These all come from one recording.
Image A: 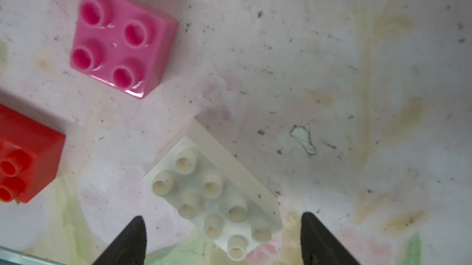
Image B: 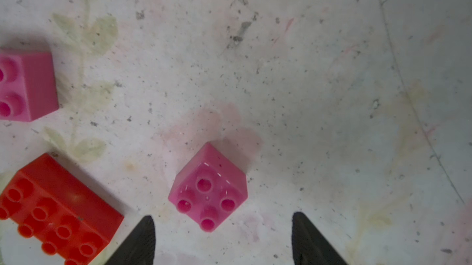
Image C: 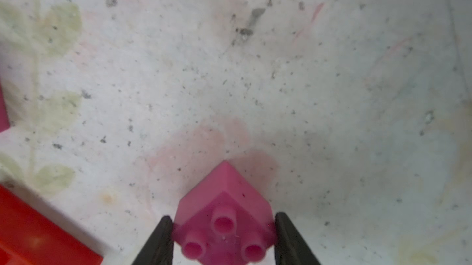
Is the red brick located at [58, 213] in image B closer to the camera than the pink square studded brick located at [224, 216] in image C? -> No.
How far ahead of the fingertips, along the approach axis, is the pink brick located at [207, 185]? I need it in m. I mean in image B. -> 0.022 meters.
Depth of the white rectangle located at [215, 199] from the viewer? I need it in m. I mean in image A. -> 0.101 meters.
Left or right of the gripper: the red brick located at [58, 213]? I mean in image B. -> Left.
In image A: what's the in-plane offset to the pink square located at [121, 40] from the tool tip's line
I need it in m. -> 0.038 meters left; 0.070 meters up.
